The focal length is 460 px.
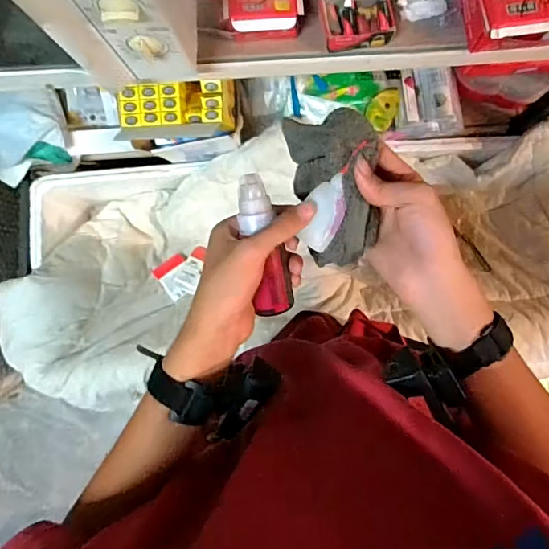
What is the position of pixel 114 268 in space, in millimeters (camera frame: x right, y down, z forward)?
(-365, -23, 1133)

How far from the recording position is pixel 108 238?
1.163 meters

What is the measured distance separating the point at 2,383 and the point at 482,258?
4.507ft

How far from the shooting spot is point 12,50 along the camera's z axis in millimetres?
1122

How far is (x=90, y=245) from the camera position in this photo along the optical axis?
3.720ft

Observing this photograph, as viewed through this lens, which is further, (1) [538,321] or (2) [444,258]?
(1) [538,321]

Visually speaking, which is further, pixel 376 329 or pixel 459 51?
pixel 459 51

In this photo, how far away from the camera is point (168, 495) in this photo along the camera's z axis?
0.375 meters

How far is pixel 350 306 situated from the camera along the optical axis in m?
0.962

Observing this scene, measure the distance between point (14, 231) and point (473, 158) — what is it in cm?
134.4

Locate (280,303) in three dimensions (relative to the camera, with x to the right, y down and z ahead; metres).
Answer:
(0.008, 0.023, 0.419)

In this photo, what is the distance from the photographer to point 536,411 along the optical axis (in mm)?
360

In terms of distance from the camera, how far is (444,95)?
91.4cm

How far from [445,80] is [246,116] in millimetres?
443

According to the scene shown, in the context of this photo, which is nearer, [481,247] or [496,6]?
[496,6]

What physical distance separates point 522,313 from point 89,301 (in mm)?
956

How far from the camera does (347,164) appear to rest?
0.367 m

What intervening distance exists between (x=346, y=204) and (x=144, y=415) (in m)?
0.234

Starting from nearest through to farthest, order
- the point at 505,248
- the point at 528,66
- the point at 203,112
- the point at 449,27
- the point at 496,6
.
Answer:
the point at 496,6, the point at 449,27, the point at 203,112, the point at 528,66, the point at 505,248

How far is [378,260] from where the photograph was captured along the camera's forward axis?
38.8 cm

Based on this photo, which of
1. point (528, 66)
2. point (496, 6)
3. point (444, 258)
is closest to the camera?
point (444, 258)

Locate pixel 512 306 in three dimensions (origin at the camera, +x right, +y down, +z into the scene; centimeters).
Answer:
(53.1, 6.8, 99.4)

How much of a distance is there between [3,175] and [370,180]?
914 mm
